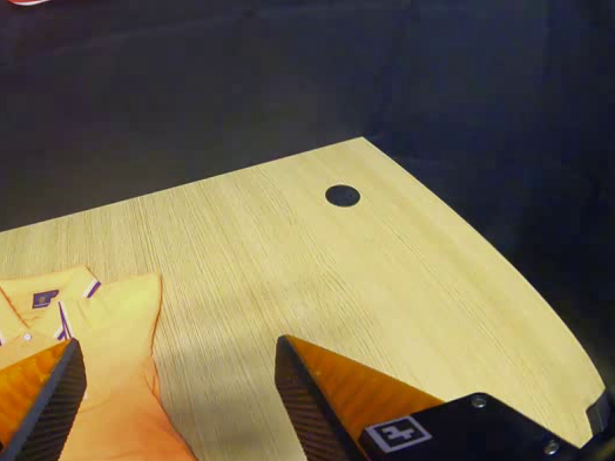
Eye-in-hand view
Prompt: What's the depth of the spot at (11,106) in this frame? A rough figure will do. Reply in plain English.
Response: The distance between the camera and the spot at (11,106) comes out to 346 millimeters.

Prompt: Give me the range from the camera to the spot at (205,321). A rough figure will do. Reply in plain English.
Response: From where the picture was taken, the spot at (205,321) is about 410 millimeters away.

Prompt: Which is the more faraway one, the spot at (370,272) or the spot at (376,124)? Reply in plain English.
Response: Of the spot at (370,272) and the spot at (376,124), the more distant from the viewpoint is the spot at (376,124).

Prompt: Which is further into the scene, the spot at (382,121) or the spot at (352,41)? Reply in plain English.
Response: Of the spot at (382,121) and the spot at (352,41), the camera is farther from the spot at (382,121).

